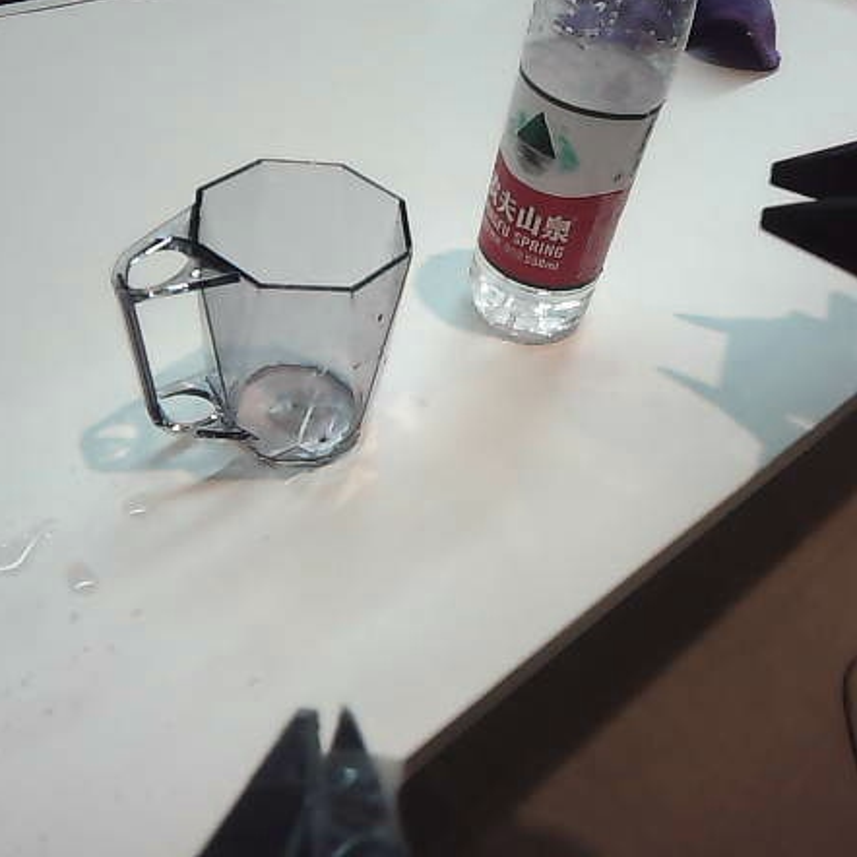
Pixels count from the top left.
Q1. If a hand at the photo's centre reaches for the bottle located at (x=615, y=4), does it go left or right?
A1. right

Q2. To stop the bottle located at (x=615, y=4) from being pushed sideways into the mug located at (x=291, y=247), which side of the bottle located at (x=615, y=4) should a stopper go on, left or right, as the camera sees it?
A2. left

Q3. Suppose a fan blew on the mug located at (x=291, y=247) from the side that faces away from the centre of the picture. Which way would it get pushed, left or right?
A3. right

